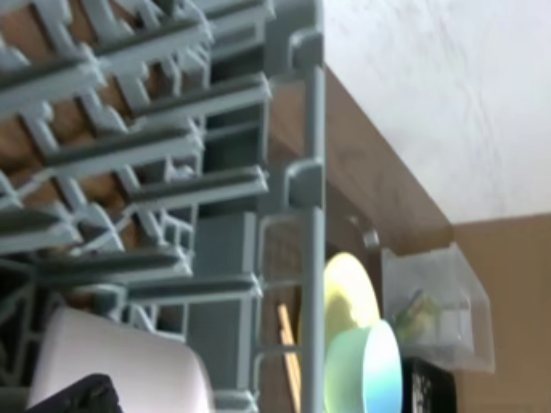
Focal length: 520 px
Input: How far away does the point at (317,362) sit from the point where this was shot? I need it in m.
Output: 0.273 m
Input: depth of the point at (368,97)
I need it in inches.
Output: 27.3 in
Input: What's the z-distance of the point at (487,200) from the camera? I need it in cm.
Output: 106.2 cm
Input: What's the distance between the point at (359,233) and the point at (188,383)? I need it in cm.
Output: 47.2 cm
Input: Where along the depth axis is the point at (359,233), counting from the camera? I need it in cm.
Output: 63.5 cm
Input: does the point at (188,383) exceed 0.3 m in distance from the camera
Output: Nope
